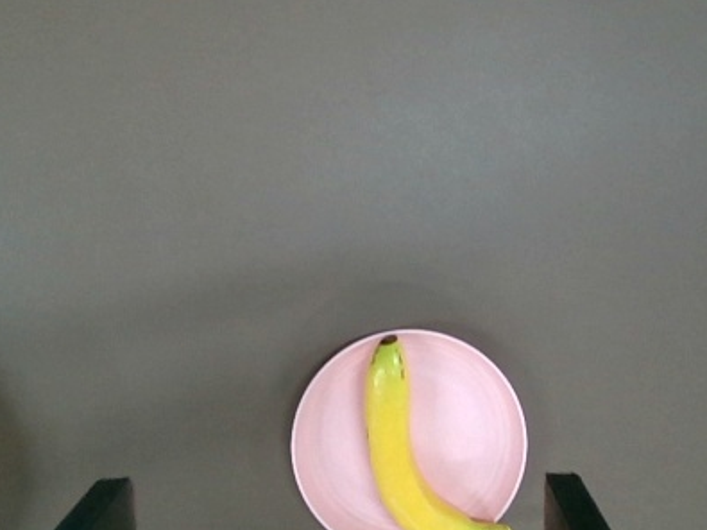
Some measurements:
Prompt: distance from camera to the spot at (61, 6) (mm)?
Response: approx. 579 millimeters

Prompt: Report the depth value at the spot at (256, 401). Use mm.
Response: approx. 605 millimeters

Prompt: How much distance lies between the spot at (434, 441) and the spot at (636, 414), point to point (mm)?
Response: approx. 178 millimeters

Prompt: Let me know the depth of the spot at (434, 441). Use mm.
Response: approx. 596 millimeters

Prompt: What is the distance between the camera and the spot at (636, 414) (mm)?
Response: approx. 596 millimeters

Prompt: Give the depth of the spot at (518, 111) relative to the camera. Use mm.
Response: approx. 576 millimeters

